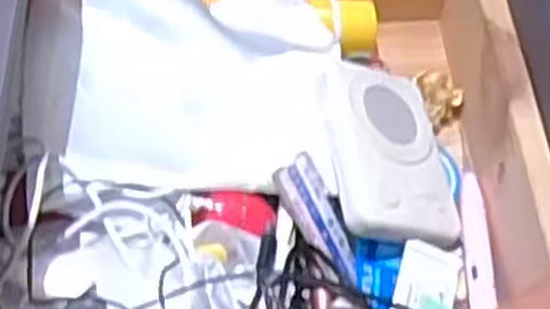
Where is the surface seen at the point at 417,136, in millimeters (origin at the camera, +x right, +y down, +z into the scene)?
(73, -9, 459)

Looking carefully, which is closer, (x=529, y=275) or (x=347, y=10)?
(x=529, y=275)

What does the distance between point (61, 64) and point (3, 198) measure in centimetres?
7.9

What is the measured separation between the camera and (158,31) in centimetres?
44.4

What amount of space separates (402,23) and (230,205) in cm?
19.0

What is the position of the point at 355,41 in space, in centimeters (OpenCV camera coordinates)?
(4.6, -6.6, 51.2)

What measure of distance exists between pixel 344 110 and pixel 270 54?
1.97 inches

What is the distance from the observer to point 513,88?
421 millimetres

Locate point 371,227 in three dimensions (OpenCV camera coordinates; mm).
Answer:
(45, 34, 416)

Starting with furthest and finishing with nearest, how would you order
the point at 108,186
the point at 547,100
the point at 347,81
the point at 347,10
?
the point at 547,100, the point at 347,10, the point at 347,81, the point at 108,186

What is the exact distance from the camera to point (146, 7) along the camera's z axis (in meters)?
0.457

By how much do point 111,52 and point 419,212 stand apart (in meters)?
0.172

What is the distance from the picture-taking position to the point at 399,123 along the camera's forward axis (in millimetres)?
457

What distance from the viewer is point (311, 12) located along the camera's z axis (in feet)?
1.623

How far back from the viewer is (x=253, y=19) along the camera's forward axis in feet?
1.597

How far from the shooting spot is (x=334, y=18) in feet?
1.654

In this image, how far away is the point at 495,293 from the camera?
422 mm

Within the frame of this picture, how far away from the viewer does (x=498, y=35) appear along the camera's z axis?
44.0 cm

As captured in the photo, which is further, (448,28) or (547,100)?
(547,100)

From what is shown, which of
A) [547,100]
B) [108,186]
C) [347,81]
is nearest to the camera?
[108,186]

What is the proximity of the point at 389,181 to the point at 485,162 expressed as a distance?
0.065 metres

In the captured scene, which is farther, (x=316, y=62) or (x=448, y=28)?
(x=448, y=28)

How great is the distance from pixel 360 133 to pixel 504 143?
0.222ft
